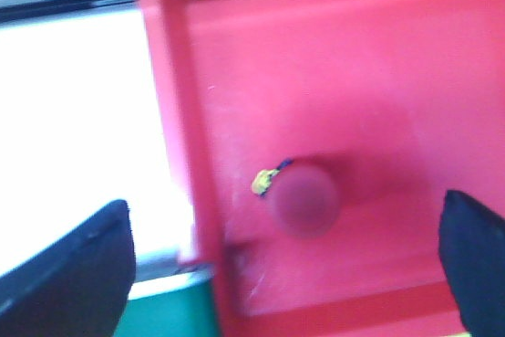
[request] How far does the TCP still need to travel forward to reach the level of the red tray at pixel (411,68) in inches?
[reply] Around 8.3 inches forward.
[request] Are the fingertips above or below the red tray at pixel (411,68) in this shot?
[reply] In the shot, the fingertips are below the red tray at pixel (411,68).
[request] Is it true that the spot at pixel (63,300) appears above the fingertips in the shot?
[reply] No.
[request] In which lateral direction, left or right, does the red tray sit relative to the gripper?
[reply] Should be right.
